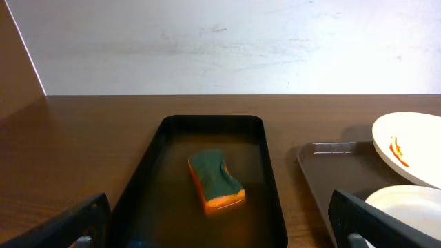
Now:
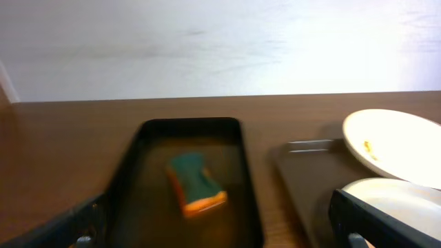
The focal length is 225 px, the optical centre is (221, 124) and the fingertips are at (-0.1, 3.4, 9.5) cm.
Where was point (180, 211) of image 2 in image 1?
[201, 207]
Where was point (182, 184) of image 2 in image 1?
[203, 181]
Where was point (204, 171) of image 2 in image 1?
[225, 169]
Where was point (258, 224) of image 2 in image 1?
[281, 225]
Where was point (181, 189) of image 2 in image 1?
[202, 186]
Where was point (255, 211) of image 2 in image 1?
[276, 211]
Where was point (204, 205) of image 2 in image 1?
[224, 203]
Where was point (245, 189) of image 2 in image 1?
[266, 188]
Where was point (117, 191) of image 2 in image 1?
[140, 185]
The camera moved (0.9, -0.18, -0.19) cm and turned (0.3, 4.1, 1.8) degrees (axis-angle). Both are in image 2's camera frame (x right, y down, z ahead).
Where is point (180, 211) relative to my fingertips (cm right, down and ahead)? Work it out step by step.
Same point in image 1: (201, 207)
Lens distortion: small
Corrected for the turn = (201, 207) rotated by (-0.3, -4.1, -1.8) degrees = (187, 210)
Shift in x = 187 - 180 = 7 px, too small to triangulate
Estimated depth ≈ 28.9 cm
Right of the camera = (x - centre x) × depth / focal length = (180 - 221) × 28.9 / 225 = -5.3 cm
Down from the camera = (y - centre y) × depth / focal length = (211 - 124) × 28.9 / 225 = 11.2 cm
Offset = (right, down, depth) - fingertips = (-5.3, 11.2, 28.9) - (-0.1, 3.4, 9.5) = (-5.2, 7.8, 19.4) cm
Between the fingers? no
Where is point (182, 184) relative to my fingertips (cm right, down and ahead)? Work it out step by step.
Same point in image 1: (203, 181)
Lens distortion: small
Corrected for the turn = (203, 181) rotated by (-0.3, -4.1, -1.8) degrees = (188, 184)
Shift in x = 188 - 182 = 6 px, too small to triangulate
Estimated depth ≈ 30.8 cm
Right of the camera ≈ -5.3 cm
Down from the camera ≈ 8.4 cm
Offset = (right, down, depth) - fingertips = (-5.3, 8.4, 30.8) - (-0.1, 3.4, 9.5) = (-5.2, 5.0, 21.3) cm
Between the fingers? no
